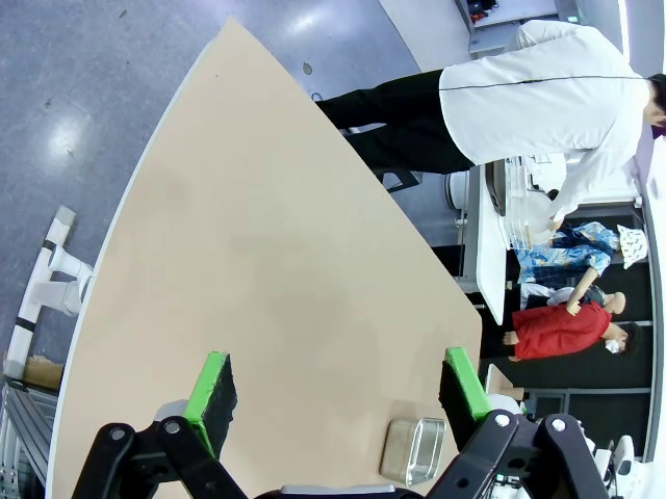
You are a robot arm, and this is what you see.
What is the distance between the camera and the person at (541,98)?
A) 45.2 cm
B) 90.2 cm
B) 90.2 cm
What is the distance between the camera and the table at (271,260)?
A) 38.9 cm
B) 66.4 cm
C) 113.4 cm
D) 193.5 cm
A) 38.9 cm
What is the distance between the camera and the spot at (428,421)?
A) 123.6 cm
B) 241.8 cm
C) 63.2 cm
C) 63.2 cm
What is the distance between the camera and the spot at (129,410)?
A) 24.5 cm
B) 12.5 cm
A) 24.5 cm
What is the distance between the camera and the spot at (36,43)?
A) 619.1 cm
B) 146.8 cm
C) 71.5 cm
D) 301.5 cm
C) 71.5 cm
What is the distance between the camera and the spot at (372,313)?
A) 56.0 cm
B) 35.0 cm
A) 56.0 cm
